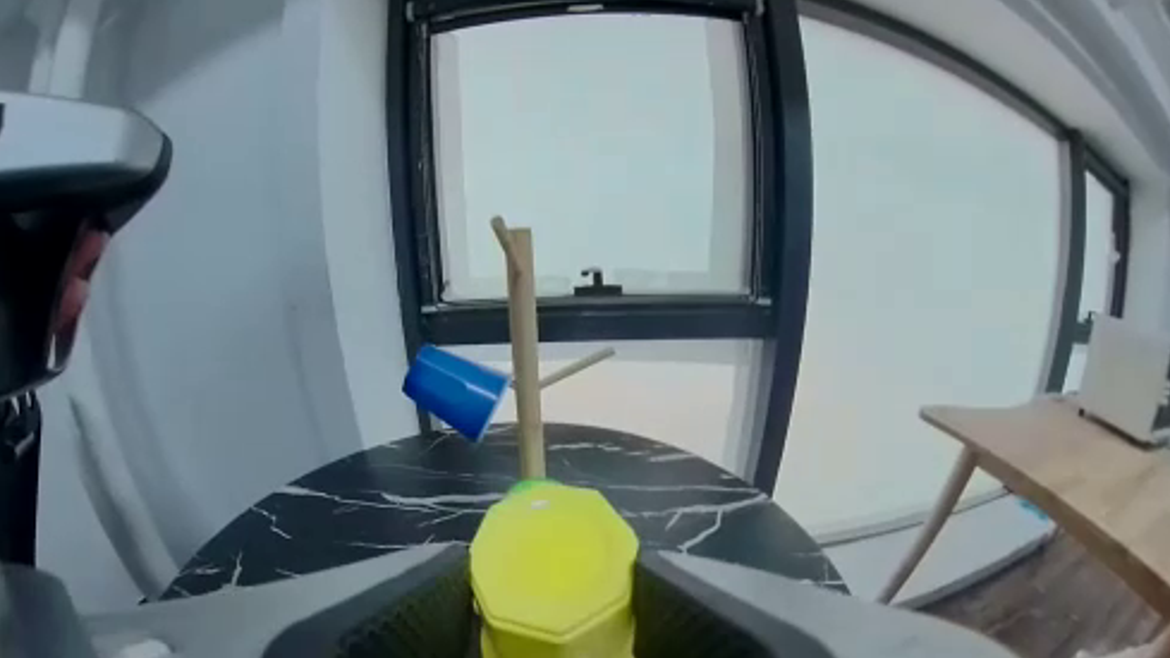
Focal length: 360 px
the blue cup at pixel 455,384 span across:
5 centimetres
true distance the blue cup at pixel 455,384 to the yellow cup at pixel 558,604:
21 centimetres
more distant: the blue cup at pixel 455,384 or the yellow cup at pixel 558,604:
the blue cup
